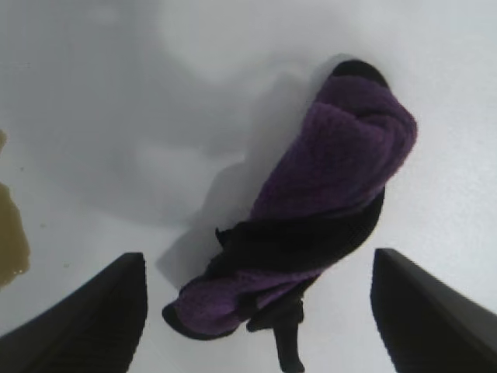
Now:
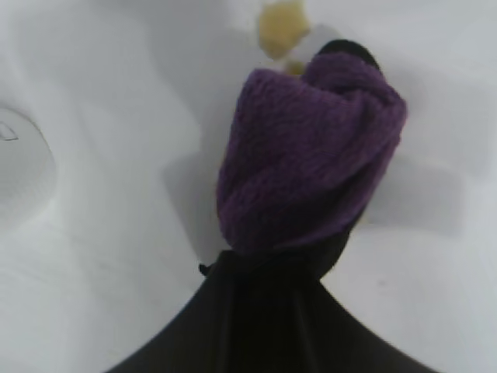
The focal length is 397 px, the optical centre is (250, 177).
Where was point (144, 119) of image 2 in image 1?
out of view
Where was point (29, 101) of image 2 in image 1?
out of view
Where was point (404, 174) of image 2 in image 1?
[51, 189]
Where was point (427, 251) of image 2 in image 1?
[82, 243]
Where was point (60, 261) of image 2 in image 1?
out of view
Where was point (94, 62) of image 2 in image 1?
out of view
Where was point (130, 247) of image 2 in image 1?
out of view
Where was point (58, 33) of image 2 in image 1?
out of view
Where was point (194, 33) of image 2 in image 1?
out of view
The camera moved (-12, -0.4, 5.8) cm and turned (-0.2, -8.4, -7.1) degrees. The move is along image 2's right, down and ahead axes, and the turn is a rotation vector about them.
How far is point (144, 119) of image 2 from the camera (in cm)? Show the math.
Match in image 1: out of view, so can't triangulate
Depth: about 16.8 cm
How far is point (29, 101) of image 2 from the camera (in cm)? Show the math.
Match in image 1: out of view, so can't triangulate
Depth: about 18.3 cm
